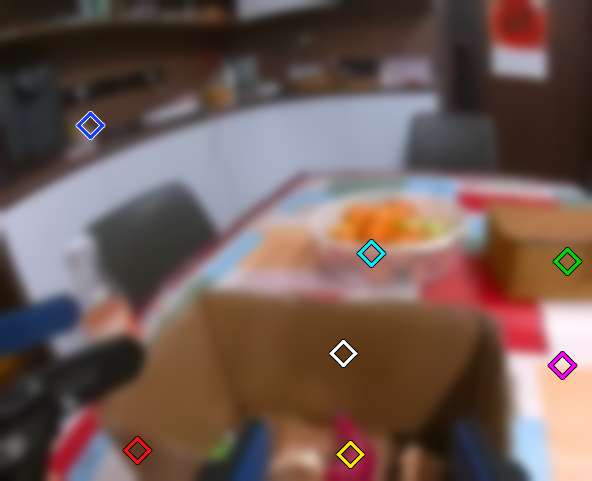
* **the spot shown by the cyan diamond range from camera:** 52.8 centimeters.
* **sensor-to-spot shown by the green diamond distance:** 43.5 centimeters.
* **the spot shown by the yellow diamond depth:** 25.5 centimeters.
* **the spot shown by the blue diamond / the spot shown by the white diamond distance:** 165.1 centimeters.
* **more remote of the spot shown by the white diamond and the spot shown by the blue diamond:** The spot shown by the blue diamond.
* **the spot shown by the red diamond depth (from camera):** 19.1 centimeters.
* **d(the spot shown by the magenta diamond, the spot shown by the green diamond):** 16.1 centimeters.
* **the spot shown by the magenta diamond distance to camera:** 34.7 centimeters.
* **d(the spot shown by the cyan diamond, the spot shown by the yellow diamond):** 31.4 centimeters.
